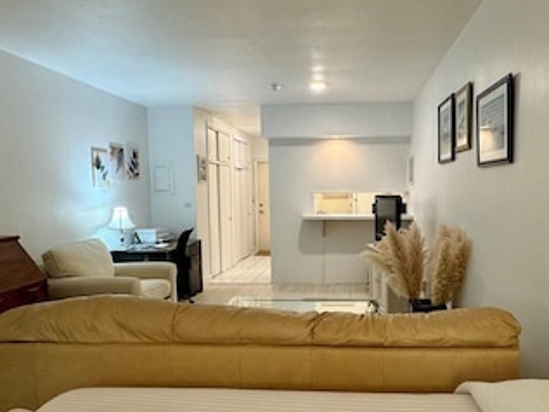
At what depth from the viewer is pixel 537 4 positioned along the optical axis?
1846mm

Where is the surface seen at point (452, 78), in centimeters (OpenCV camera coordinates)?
(146, -101, 351)

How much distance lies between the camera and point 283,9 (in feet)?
9.43

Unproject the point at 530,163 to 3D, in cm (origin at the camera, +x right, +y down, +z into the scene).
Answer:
(114, -18, 186)

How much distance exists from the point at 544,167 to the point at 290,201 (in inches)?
192

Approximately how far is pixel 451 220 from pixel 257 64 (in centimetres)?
224

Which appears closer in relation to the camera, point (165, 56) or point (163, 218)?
point (165, 56)

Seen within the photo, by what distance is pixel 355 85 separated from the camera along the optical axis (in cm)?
502

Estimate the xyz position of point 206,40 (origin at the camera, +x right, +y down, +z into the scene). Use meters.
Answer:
(-0.48, -1.24, 3.52)

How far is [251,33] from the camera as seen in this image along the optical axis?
3.34 m

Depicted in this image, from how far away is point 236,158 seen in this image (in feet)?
28.2

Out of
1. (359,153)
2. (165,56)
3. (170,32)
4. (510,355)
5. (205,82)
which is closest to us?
(510,355)

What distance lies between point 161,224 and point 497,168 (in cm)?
499

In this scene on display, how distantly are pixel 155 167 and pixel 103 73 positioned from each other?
1.99 meters

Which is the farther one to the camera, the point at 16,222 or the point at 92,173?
the point at 92,173

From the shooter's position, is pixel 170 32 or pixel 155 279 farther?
pixel 155 279

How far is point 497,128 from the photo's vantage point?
227 centimetres

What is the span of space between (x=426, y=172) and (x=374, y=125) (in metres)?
1.54

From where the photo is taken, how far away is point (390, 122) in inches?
237

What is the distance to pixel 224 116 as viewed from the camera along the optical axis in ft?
24.4

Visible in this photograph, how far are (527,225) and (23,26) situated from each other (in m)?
3.47

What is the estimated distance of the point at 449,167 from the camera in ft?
11.8

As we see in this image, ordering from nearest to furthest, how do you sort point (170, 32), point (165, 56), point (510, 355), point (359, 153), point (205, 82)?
point (510, 355)
point (170, 32)
point (165, 56)
point (205, 82)
point (359, 153)
